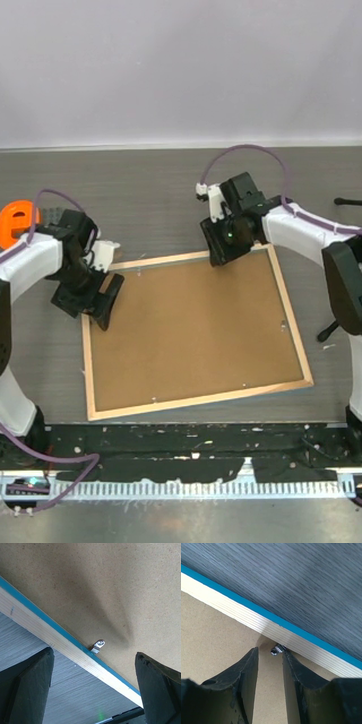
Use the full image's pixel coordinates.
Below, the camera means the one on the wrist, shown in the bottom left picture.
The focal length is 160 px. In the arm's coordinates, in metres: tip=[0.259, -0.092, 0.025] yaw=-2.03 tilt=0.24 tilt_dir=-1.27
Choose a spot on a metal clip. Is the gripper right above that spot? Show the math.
Metal clip: at (98, 645)
Spot straight below the gripper: (92, 642)
Gap right in the picture ≈ 0.006 m
Gap up in the picture ≈ -0.005 m
Picture right, in the arm's axes = (cos(yaw), sin(yaw)) = (cos(-2.03), sin(-2.03)) = (-0.443, -0.896)
Picture up, in the arm's axes = (-sin(yaw), cos(yaw)) = (0.896, -0.443)
Move = gap right × picture right + gap up × picture up = 0.006 × (-0.443, -0.896) + (-0.005) × (0.896, -0.443) = (-0.007, -0.003) m
Goal = tip + move = (0.259, -0.092) + (-0.007, -0.003) = (0.252, -0.095) m
Length of the move = √((-0.007)² + (-0.003)²) = 0.008 m
Lined up (within 0.02 m)? 0.008 < 0.02, so yes
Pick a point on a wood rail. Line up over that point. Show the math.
Wood rail: at (32, 620)
Spot straight below the gripper: (92, 642)
Gap right in the picture ≈ -0.045 m
Gap up in the picture ≈ 0.040 m
Picture right, in the arm's axes = (cos(yaw), sin(yaw)) = (cos(-2.03), sin(-2.03)) = (-0.443, -0.896)
Picture up, in the arm's axes = (-sin(yaw), cos(yaw)) = (0.896, -0.443)
Move = gap right × picture right + gap up × picture up = -0.045 × (-0.443, -0.896) + 0.040 × (0.896, -0.443) = (0.056, 0.023) m
Goal = tip + move = (0.259, -0.092) + (0.056, 0.023) = (0.315, -0.069) m
Length of the move = √(0.056² + 0.023²) = 0.061 m
Already lined up (within 0.02 m)? 0.061 ≥ 0.02, so no
